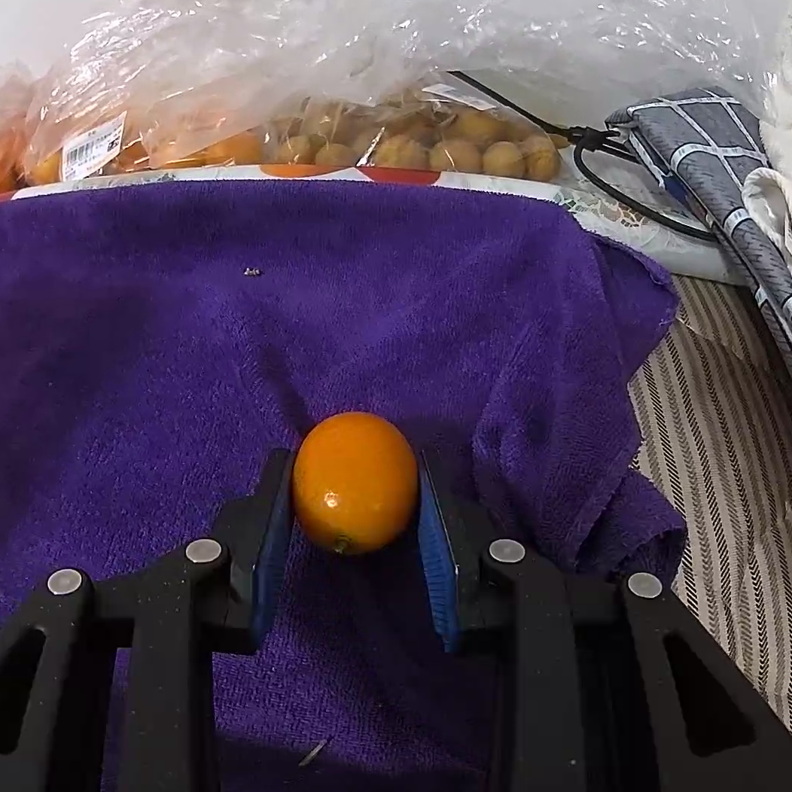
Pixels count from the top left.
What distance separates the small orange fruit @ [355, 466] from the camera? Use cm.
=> 9.9 cm
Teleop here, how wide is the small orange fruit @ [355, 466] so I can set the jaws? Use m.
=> 0.028 m
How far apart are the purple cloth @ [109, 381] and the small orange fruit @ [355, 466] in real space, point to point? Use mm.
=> 108 mm
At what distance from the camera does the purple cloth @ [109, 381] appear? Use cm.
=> 15.5 cm
